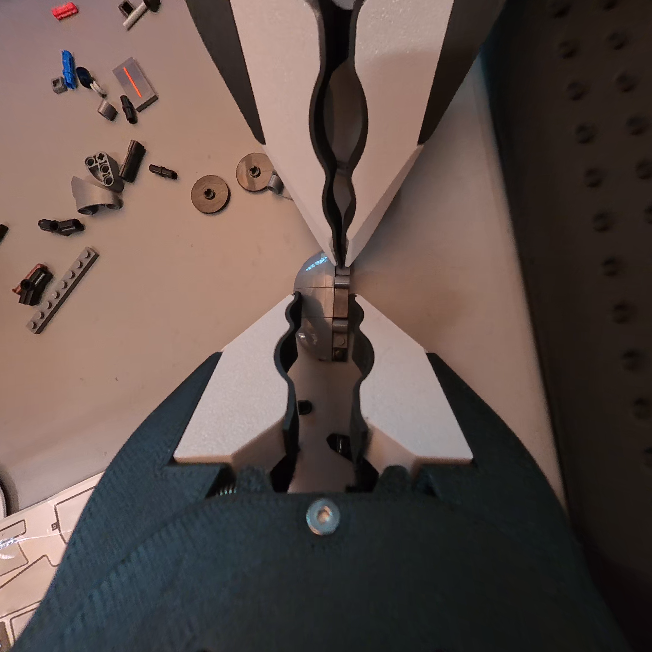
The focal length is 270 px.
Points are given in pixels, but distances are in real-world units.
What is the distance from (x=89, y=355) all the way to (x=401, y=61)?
217 millimetres

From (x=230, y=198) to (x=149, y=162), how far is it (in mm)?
60

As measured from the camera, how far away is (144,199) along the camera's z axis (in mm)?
174

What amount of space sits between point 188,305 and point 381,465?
147 millimetres

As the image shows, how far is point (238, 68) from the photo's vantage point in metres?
0.088

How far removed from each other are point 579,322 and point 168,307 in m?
0.222

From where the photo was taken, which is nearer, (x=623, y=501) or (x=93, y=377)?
(x=623, y=501)

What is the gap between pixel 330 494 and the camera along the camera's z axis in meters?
0.052

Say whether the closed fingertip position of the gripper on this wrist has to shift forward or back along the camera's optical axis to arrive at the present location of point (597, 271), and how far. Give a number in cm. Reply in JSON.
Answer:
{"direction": "back", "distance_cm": 2.3}

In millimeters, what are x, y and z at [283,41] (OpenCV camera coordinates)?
(-13, -86, 82)

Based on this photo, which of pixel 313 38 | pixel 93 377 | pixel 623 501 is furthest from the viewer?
pixel 93 377

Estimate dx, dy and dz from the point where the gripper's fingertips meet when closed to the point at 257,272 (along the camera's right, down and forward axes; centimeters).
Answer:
(-4.1, -1.7, 1.4)

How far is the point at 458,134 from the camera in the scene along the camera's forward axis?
0.158 m

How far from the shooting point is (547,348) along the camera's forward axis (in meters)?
0.141

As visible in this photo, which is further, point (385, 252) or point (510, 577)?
point (385, 252)

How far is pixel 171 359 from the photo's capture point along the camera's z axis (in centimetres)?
16.8

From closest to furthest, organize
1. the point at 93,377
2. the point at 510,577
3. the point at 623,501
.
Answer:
the point at 510,577 → the point at 623,501 → the point at 93,377

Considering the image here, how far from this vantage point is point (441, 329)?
6.06 inches

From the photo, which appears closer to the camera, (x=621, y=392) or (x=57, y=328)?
(x=621, y=392)

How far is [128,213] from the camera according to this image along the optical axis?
175 mm

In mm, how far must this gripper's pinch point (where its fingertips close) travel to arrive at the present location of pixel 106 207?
156

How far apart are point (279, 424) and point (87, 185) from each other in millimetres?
200

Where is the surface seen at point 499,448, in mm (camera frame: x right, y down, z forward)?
(41, 29, 64)

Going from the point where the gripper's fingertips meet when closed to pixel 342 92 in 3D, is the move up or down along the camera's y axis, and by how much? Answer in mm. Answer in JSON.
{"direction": "up", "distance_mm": 126}

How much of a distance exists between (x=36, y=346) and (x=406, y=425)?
0.764 ft

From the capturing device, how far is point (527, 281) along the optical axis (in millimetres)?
147

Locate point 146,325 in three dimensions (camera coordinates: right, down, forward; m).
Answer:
(-0.112, -0.001, 0.170)
